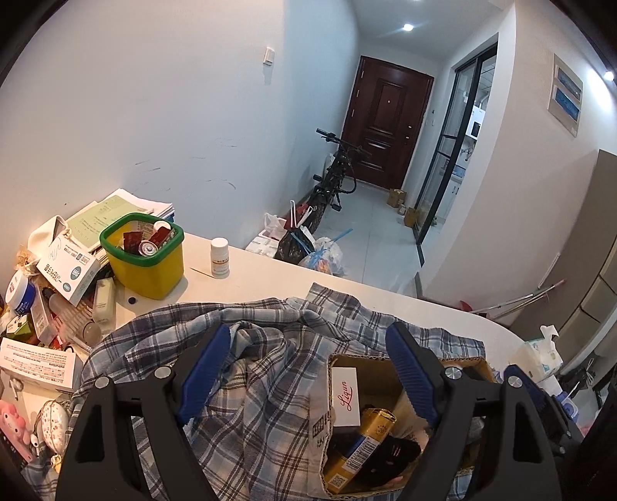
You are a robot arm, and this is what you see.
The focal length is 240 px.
Operator: point (x=438, y=205) vs point (x=257, y=417), which is further away
Answer in a sentence.
Robot: In terms of distance to the camera, between point (x=438, y=205) and point (x=257, y=417) the larger belongs to point (x=438, y=205).
Operator: How far do you reckon point (x=402, y=97) is from point (x=257, y=417)? Tell me briefly.
Robot: Point (x=402, y=97) and point (x=257, y=417) are 4.14 metres apart.
Operator: How far from the camera would you say point (x=291, y=377) is? Tell me briefly.
Robot: The depth at point (x=291, y=377) is 0.27 metres.
Operator: How much farther than point (x=444, y=205) is point (x=362, y=121) from the camera? Answer in a sentence.
Robot: The depth of point (x=362, y=121) exceeds that of point (x=444, y=205) by 1.01 metres.
